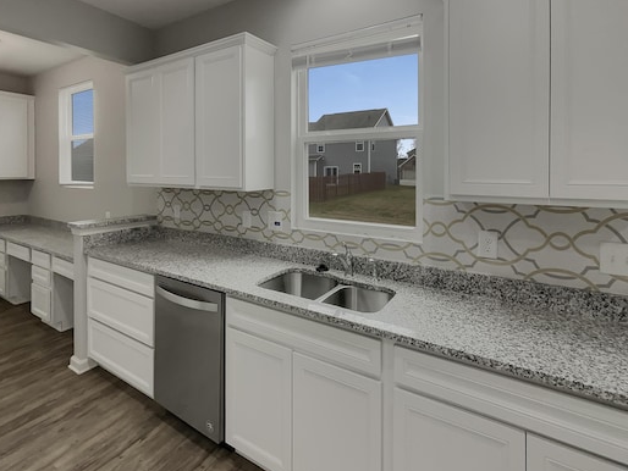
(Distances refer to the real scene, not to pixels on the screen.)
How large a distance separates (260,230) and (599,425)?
2.04 meters

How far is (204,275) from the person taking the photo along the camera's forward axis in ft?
6.96

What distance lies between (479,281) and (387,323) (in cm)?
65

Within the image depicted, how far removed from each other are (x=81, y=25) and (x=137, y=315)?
83.7 inches

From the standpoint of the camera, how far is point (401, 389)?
4.71 feet

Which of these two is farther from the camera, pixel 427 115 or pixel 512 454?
pixel 427 115

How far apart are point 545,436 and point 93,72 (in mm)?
4554

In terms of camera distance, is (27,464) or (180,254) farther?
(180,254)

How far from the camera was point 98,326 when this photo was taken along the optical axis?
2741 mm

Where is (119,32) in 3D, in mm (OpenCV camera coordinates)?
(-1528, -1589, 3055)

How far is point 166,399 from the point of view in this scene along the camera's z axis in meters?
2.28

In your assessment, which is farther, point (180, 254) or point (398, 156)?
point (180, 254)

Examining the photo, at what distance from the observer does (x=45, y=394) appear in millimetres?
2588

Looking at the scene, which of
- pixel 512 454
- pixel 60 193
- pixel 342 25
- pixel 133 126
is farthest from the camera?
pixel 60 193

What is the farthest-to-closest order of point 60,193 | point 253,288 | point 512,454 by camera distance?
point 60,193, point 253,288, point 512,454

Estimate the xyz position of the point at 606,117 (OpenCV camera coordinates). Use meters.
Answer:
(0.95, -0.38, 1.34)

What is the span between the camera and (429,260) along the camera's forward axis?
205cm

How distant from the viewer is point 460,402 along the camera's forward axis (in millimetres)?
1313

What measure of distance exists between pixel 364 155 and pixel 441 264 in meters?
0.78

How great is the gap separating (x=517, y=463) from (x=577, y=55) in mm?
1329

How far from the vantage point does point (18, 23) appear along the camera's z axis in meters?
2.44

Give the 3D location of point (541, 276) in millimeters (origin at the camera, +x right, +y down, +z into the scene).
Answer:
(982, 178, 1758)

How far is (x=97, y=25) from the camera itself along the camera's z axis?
114 inches
